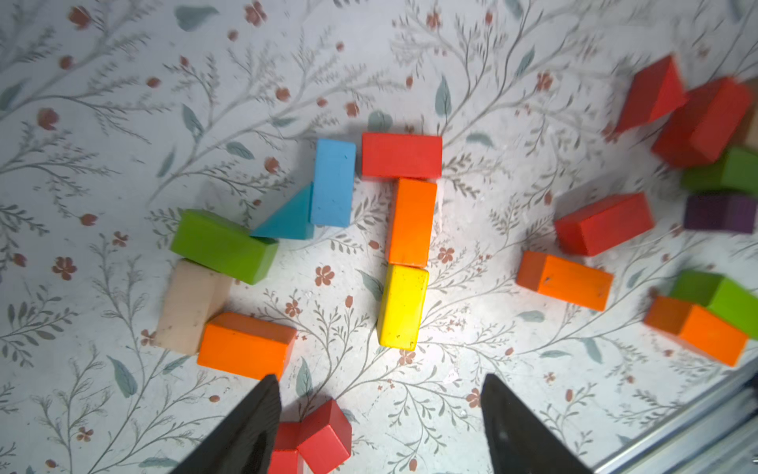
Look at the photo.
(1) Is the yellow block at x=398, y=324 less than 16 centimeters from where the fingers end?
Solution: Yes
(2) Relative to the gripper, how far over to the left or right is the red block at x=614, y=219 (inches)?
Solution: Roughly 7.3 inches to the right.
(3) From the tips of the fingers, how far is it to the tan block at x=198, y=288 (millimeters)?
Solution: That's about 154 millimeters.
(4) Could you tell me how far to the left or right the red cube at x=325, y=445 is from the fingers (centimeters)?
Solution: Probably 4.0 centimeters to the left.
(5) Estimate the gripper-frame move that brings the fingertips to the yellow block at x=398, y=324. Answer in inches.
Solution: Move 0.6 inches to the right, 2.2 inches down and 3.4 inches forward.
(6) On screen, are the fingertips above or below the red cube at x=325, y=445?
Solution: In the 2D image, the fingertips are above the red cube at x=325, y=445.
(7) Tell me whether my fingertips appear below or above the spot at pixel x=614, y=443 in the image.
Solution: In the image, the fingertips are above the spot at pixel x=614, y=443.
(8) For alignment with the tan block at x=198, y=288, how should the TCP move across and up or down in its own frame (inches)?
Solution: The sideways and vertical offset from the gripper's axis to the tan block at x=198, y=288 is 4.9 inches to the left and 1.0 inches down.
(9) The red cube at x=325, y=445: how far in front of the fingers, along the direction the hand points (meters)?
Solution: 0.048 meters along the approach axis.
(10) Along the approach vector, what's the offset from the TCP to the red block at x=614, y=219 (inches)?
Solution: About 5.0 inches along the axis.
